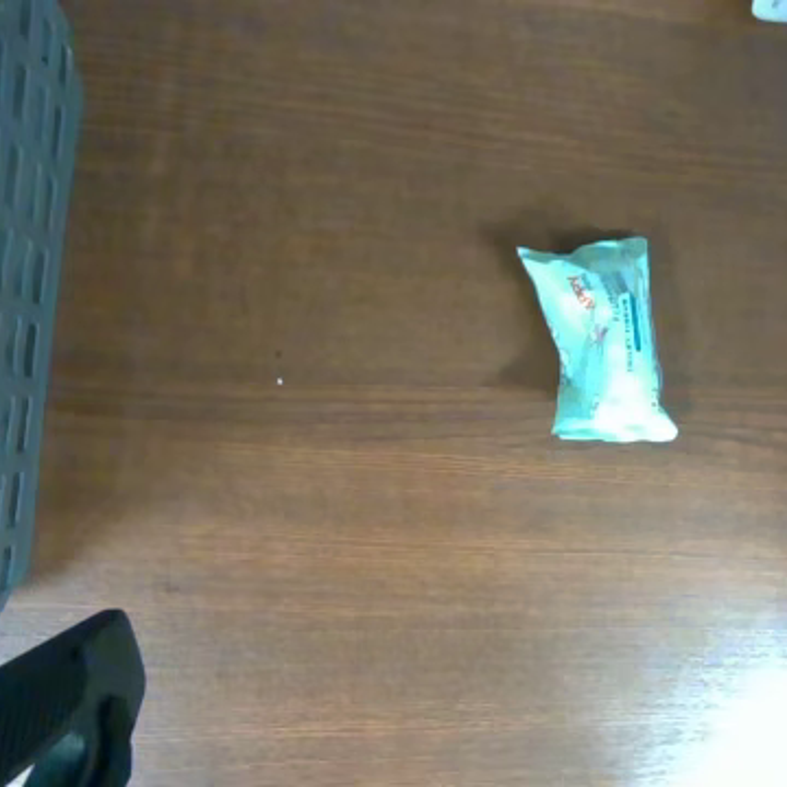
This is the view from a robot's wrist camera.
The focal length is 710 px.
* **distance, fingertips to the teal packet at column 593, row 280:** 12.8 inches.
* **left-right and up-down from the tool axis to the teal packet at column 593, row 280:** 2.1 inches to the right / 1.8 inches down.
